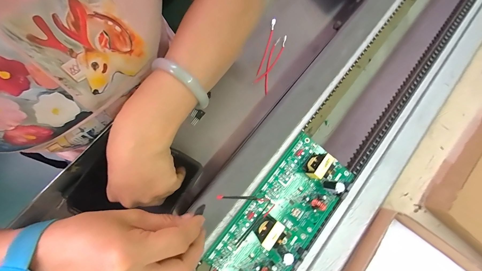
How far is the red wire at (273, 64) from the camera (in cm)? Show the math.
Edge pixels: (281, 37), (264, 86)
Physical size ≈ 9.3 cm
Size in the image = √((281 − 264)² + (86 − 37)²) = 52 px
Focal length ≈ 210 px
Depth = focal length × physical size ÷ size in the image = 210 × 9.3 ÷ 52 = 37.6 cm
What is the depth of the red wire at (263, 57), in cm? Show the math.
Edge pixels: (274, 17), (258, 73)
Physical size ≈ 10.5 cm
Size in the image = √((274 − 258)² + (73 − 17)²) = 58 px
Depth = focal length × physical size ÷ size in the image = 210 × 10.5 ÷ 58 = 38.0 cm
